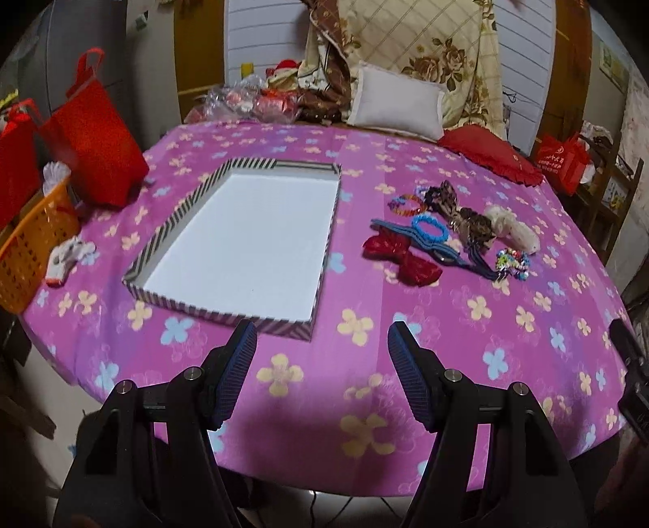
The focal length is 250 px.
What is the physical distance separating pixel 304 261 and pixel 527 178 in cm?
82.0

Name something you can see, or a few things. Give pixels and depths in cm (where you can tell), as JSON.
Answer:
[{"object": "white pillow", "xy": [396, 102], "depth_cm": 84.2}, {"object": "shallow striped box", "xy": [243, 240], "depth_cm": 32.5}, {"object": "brown bow", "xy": [463, 211], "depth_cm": 37.9}, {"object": "white fluffy tie", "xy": [513, 228]}, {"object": "bead bracelet", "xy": [406, 203]}, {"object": "orange basket", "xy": [33, 248]}]

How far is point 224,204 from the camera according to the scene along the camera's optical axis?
1.262ft

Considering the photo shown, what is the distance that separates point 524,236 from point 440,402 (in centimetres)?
41.4

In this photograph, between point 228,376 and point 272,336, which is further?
point 272,336

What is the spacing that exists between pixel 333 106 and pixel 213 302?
0.908 m

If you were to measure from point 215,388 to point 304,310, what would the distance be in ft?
0.610

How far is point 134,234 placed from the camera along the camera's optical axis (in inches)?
13.00

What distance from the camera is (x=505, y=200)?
0.489m

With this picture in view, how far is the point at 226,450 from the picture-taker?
15.2 cm

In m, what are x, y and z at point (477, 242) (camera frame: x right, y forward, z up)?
(0.241, 0.330, 0.035)

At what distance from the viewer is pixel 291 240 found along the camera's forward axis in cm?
33.0

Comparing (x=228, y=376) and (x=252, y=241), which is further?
(x=252, y=241)

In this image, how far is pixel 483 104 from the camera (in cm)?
78.5

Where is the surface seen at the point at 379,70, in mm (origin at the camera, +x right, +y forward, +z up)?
(267, 863, 890)

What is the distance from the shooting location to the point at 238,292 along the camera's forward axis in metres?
0.265

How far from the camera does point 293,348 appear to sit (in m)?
0.225

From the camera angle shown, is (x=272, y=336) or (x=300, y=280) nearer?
(x=272, y=336)
